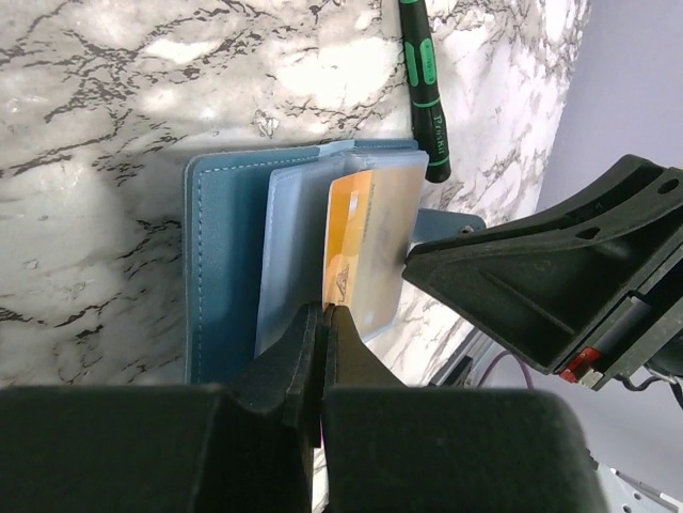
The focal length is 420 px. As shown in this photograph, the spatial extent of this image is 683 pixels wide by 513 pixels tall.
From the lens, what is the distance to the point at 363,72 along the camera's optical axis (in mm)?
175

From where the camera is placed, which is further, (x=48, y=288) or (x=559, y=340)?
(x=559, y=340)

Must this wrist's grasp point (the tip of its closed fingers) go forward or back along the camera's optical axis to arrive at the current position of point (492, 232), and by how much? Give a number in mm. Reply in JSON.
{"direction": "forward", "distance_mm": 55}

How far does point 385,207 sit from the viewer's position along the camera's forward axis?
0.598 ft

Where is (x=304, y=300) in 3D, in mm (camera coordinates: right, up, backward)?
(-15, -15, -156)

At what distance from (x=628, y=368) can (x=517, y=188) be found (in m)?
0.310

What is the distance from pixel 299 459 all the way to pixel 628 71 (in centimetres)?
58.8

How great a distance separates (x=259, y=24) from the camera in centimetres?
12.7

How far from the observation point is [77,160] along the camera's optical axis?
99 millimetres

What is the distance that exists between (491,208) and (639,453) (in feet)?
1.715

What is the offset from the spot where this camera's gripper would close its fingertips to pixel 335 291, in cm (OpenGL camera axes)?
(0.3, 0.8, -0.7)

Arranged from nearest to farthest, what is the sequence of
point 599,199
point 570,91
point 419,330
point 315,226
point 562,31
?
1. point 315,226
2. point 599,199
3. point 419,330
4. point 562,31
5. point 570,91

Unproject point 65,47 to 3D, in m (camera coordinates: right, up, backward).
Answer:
(-0.061, 0.047, -0.090)

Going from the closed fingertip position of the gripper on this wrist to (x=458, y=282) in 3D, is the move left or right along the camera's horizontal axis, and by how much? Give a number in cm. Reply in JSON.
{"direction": "right", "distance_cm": 6.1}

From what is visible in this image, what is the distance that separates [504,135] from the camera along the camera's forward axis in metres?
0.358

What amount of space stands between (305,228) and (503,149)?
28.6 cm

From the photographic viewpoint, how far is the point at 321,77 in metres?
0.156

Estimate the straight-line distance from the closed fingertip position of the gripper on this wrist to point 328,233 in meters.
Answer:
0.030

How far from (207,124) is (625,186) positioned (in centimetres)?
18.3

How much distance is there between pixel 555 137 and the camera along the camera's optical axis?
542 mm

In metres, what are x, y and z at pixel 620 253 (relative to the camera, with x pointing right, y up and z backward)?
(0.114, 0.003, -0.172)

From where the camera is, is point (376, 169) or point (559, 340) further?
point (559, 340)

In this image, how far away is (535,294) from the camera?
0.625 feet

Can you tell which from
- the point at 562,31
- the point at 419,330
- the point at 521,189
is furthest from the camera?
the point at 521,189

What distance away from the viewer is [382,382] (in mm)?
80

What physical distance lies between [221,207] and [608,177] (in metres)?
0.182

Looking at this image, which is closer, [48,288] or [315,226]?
[48,288]
